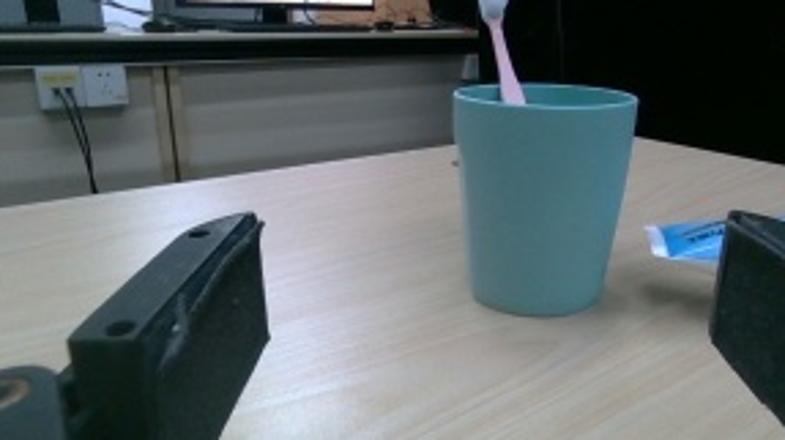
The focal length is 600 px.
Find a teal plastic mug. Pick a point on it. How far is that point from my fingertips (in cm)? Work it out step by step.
Where the fingertips would meet: pixel (480, 247), depth ≈ 11.4 cm
Teal plastic mug: pixel (542, 148), depth ≈ 24.9 cm
Forward = object depth − fingertip depth = 24.9 − 11.4 = 13.5 cm
Right of the fingertips ≈ 3.8 cm
Down from the fingertips ≈ -3.2 cm
Distance = √(forward² + right² + down²) = √(13.5² + 3.8² + (-3.2)²) = 14.4 cm
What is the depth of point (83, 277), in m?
0.319
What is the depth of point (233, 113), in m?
1.457
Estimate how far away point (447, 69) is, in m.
1.787
